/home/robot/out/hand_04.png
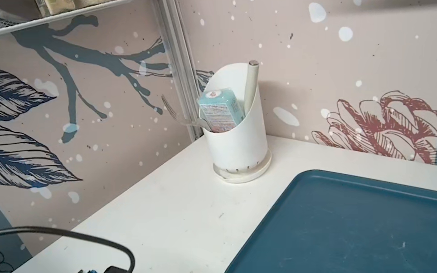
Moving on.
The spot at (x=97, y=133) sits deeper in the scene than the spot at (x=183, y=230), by 175mm.
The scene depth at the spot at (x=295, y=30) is 570mm.
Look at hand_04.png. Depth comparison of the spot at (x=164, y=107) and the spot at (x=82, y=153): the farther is the spot at (x=164, y=107).
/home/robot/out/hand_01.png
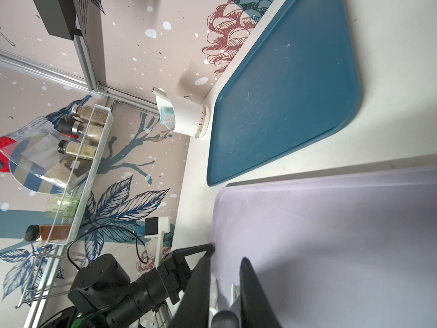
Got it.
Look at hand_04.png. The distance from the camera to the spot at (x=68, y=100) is 614mm.
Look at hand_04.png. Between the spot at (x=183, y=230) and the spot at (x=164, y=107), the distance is 364mm.
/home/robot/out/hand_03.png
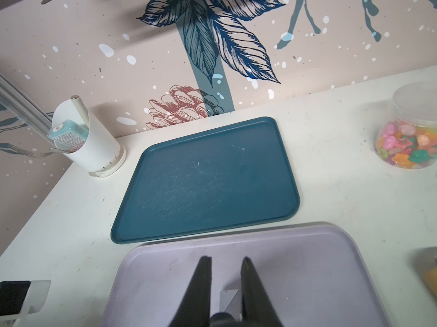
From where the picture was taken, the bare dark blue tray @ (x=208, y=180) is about 403mm away.
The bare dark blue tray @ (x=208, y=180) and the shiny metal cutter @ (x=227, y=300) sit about 337mm from each other.
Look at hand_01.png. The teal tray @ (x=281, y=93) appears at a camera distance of 289mm.
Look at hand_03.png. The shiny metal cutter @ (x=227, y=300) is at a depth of 67mm.
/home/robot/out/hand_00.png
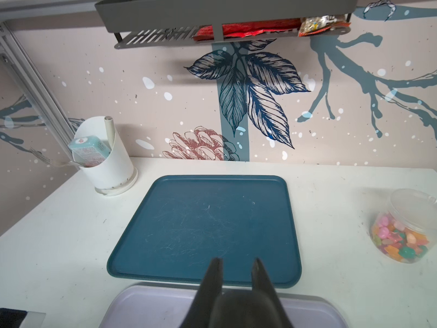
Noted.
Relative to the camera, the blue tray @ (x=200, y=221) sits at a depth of 440mm.
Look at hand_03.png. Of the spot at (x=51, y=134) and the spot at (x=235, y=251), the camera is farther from the spot at (x=51, y=134).
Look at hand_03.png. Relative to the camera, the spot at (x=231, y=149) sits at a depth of 446mm.
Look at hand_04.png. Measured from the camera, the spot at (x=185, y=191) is 581mm away.
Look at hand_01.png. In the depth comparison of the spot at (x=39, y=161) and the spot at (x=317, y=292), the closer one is the spot at (x=317, y=292).
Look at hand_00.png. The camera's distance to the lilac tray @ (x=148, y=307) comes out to 327mm.
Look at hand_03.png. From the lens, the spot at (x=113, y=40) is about 471mm away.
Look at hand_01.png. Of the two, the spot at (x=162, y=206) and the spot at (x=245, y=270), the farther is the spot at (x=162, y=206).
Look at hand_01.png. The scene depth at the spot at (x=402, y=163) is 138mm.
